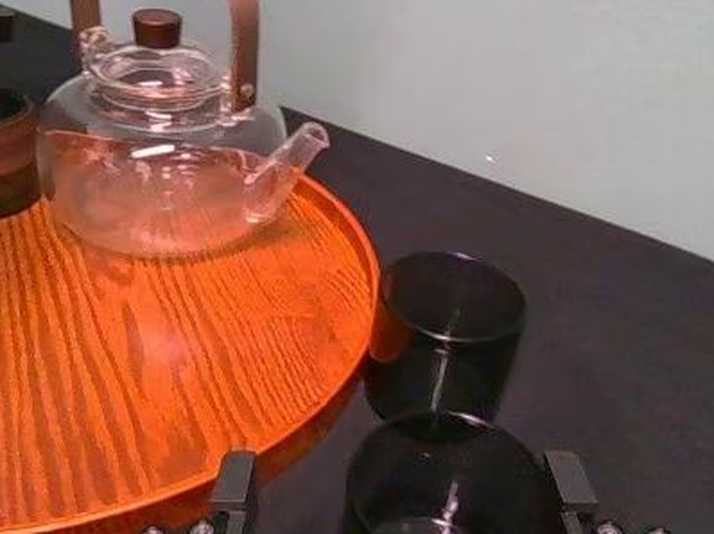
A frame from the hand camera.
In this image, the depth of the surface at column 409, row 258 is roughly 32.4 centimeters.
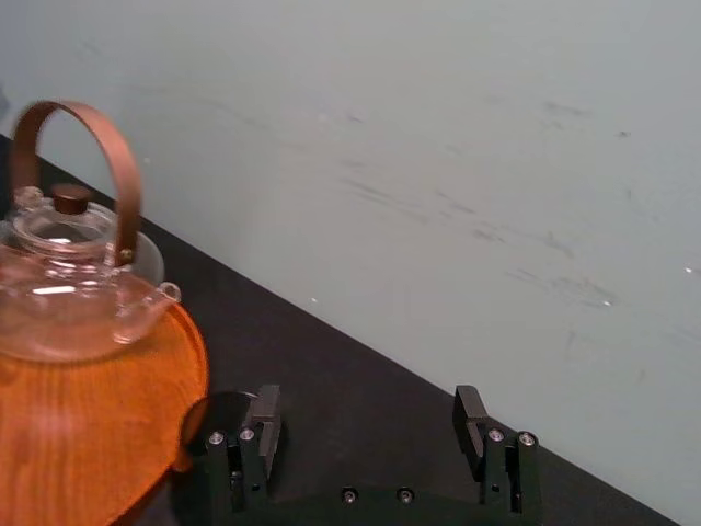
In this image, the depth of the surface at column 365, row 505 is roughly 12.2 centimeters.
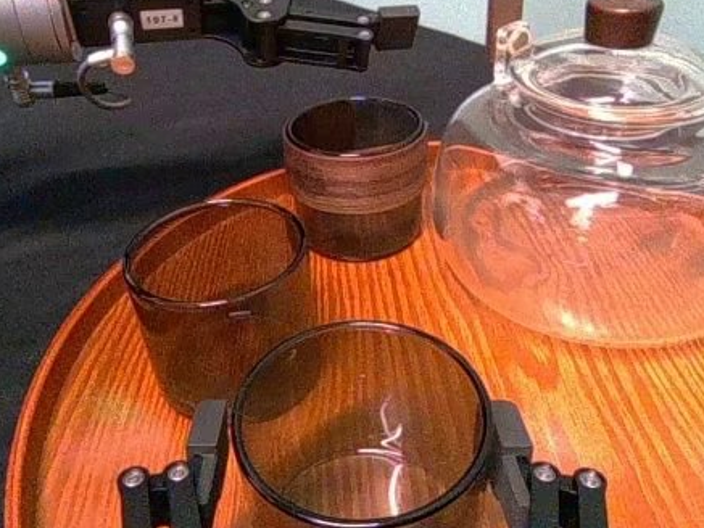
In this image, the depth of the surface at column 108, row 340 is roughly 26.8 centimeters.
